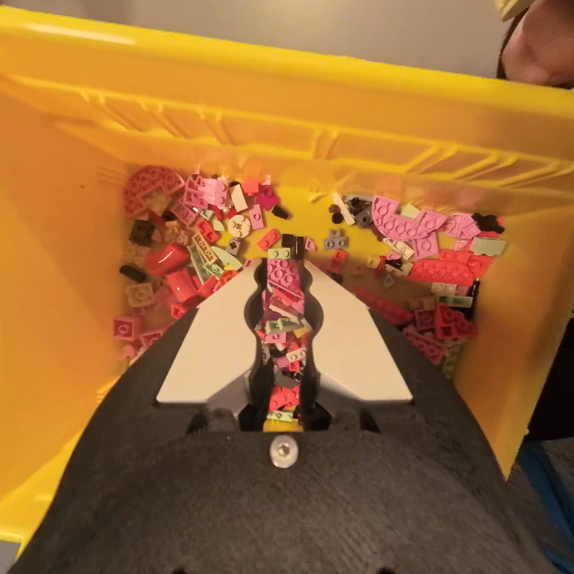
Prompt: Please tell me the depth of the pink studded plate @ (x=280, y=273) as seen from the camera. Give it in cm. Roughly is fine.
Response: About 17cm.

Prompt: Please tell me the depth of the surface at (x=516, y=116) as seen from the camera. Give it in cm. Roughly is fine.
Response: About 7cm.

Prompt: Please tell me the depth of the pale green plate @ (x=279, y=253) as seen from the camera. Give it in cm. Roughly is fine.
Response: About 17cm.

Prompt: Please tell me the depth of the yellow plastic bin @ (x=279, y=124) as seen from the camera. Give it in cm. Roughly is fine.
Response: About 10cm.

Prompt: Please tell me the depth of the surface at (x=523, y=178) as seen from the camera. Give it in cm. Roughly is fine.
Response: About 11cm.

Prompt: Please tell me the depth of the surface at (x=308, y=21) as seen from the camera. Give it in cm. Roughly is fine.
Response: About 15cm.

